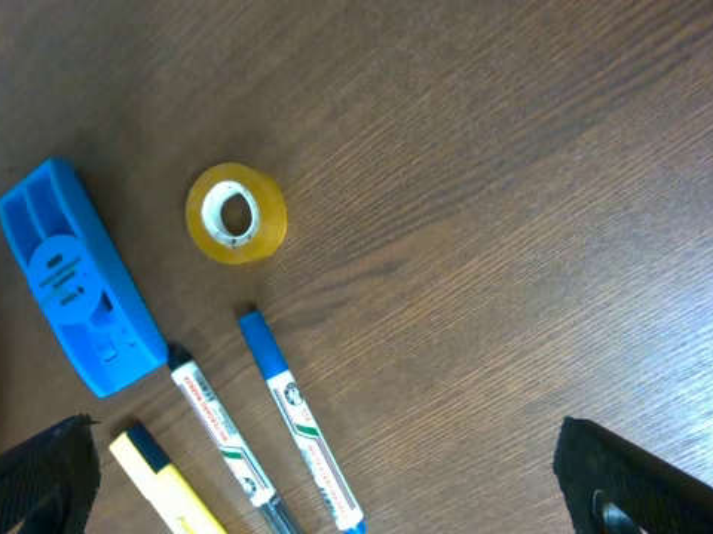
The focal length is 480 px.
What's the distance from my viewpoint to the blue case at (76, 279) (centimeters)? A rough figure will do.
Somewhere near 28 cm.
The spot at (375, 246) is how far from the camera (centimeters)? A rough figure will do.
I'd estimate 27 cm.
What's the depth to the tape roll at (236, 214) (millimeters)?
282 mm, roughly.
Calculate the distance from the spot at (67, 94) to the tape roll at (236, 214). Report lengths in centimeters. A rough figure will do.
Close to 15 cm.
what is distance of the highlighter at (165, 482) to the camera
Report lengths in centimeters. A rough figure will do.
I'd estimate 29 cm.
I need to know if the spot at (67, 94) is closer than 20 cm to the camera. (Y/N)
N
